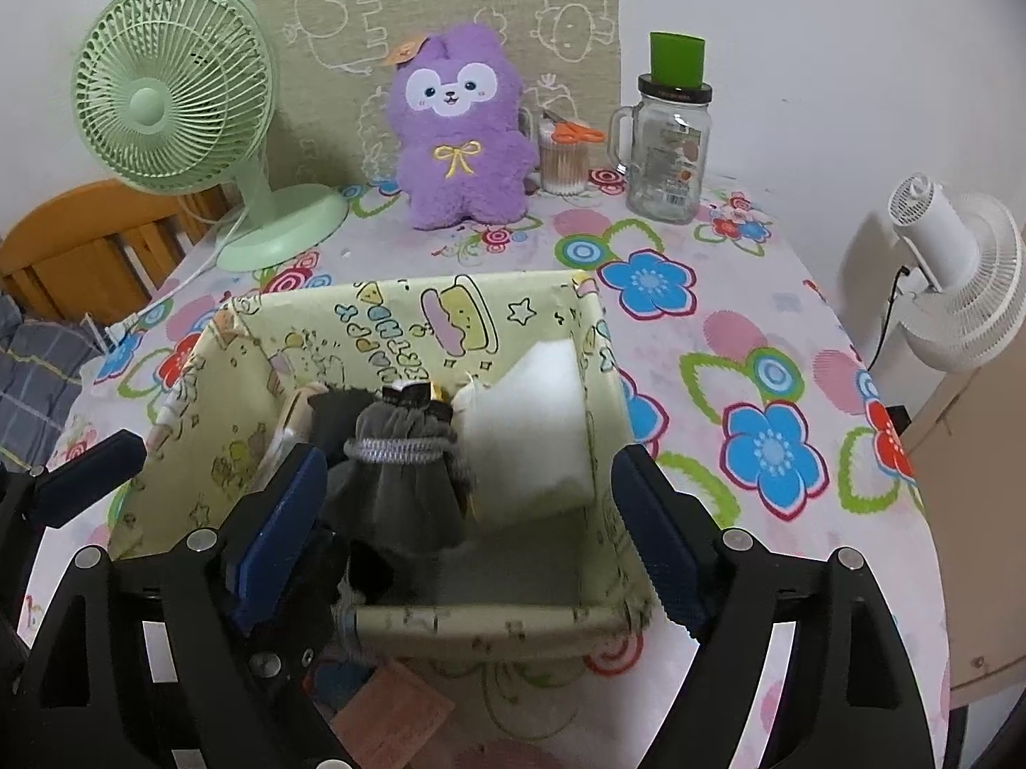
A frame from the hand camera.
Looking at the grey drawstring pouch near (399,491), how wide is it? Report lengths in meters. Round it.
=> Roughly 0.05m
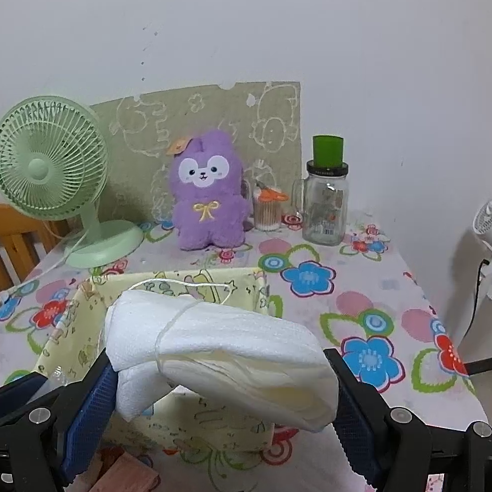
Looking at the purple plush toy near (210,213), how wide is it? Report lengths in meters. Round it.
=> Roughly 0.12m
